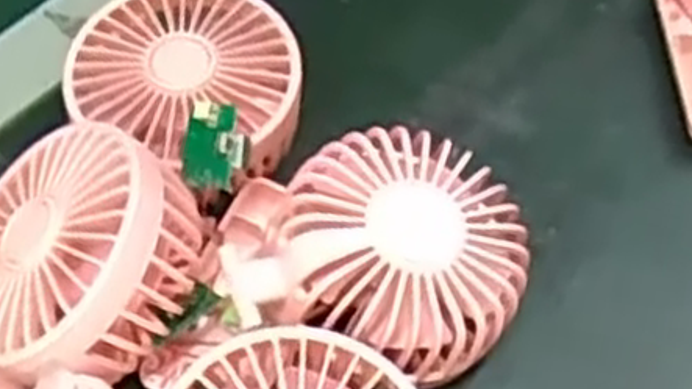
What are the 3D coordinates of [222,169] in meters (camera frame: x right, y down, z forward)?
(-0.043, -0.009, 0.398)

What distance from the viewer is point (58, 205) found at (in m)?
0.369

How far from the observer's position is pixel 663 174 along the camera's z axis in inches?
17.90

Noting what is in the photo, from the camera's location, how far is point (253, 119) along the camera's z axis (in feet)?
1.381

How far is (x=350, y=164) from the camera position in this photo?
0.391m

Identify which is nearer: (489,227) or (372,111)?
(489,227)

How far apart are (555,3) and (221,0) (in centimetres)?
15.4

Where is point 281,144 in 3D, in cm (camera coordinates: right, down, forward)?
(-2.4, -1.8, 42.8)

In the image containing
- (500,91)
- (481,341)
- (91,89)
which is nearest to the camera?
(481,341)

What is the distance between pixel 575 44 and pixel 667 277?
0.120m

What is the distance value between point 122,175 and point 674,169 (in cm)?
21.9

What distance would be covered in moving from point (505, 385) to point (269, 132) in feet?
0.401

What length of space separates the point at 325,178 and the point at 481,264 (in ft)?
0.193

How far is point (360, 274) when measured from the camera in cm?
37.5

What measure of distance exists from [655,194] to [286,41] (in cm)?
15.2

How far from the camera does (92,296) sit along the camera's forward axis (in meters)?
0.345

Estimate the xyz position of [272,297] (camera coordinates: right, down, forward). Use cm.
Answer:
(-2.5, 3.5, 38.4)

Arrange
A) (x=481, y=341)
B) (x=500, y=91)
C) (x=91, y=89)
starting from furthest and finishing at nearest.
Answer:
(x=500, y=91)
(x=91, y=89)
(x=481, y=341)

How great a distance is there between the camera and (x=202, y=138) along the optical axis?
0.402 meters

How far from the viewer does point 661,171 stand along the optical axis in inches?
17.95

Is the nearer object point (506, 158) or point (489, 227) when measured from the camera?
point (489, 227)

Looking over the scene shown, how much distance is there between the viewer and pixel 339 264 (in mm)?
375
